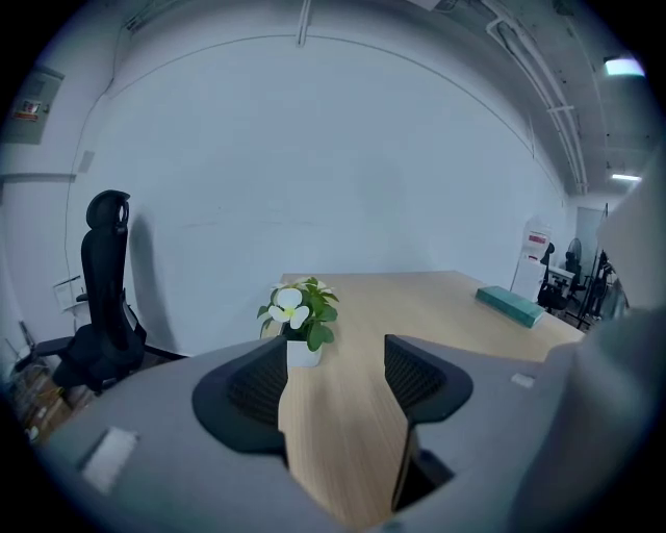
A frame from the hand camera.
- the spot at pixel (435, 180) camera depth: 69.5 cm
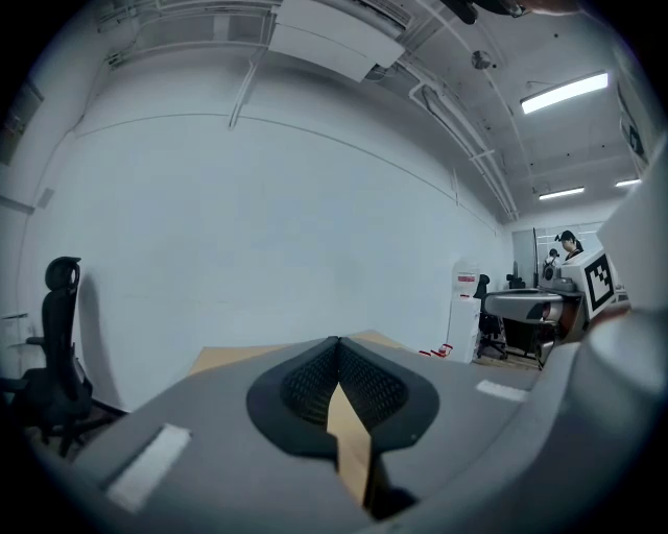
- the spot at pixel (423, 193) camera depth: 135.1 cm
